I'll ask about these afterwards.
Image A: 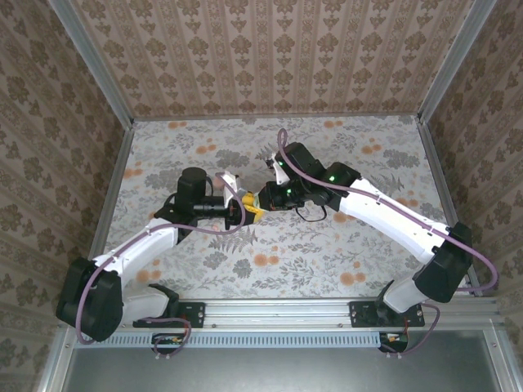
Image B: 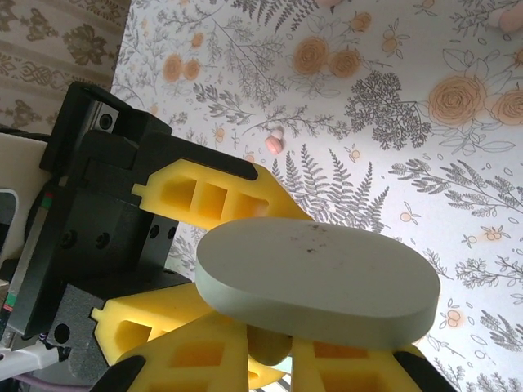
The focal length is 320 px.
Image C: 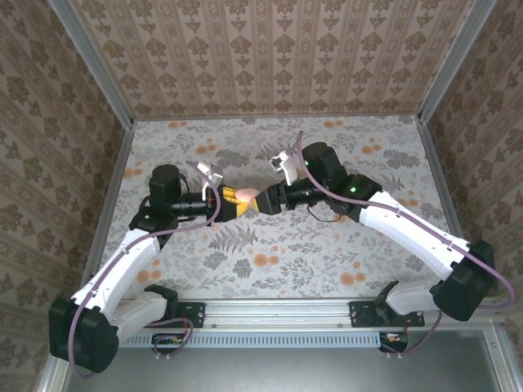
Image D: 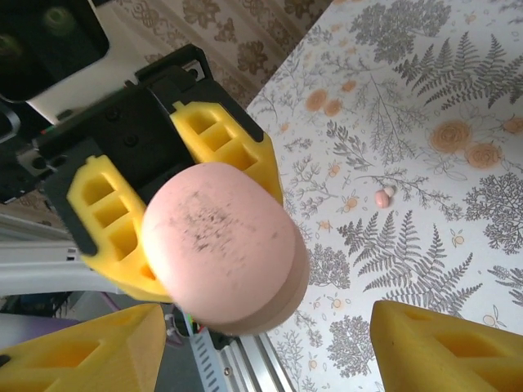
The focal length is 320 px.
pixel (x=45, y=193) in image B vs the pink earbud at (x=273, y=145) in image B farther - The pink earbud at (x=273, y=145) in image B.
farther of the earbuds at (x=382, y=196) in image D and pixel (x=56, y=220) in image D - Pixel (x=56, y=220) in image D.
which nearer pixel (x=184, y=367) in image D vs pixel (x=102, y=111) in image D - Pixel (x=102, y=111) in image D.
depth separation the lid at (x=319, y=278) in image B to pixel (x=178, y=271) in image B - 0.371 m.
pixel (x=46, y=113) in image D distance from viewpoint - 0.137 m.
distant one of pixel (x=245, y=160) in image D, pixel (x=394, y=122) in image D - Pixel (x=394, y=122) in image D.
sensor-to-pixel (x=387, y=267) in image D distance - 0.342 m.
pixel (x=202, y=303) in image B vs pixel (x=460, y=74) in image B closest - Pixel (x=202, y=303) in image B.
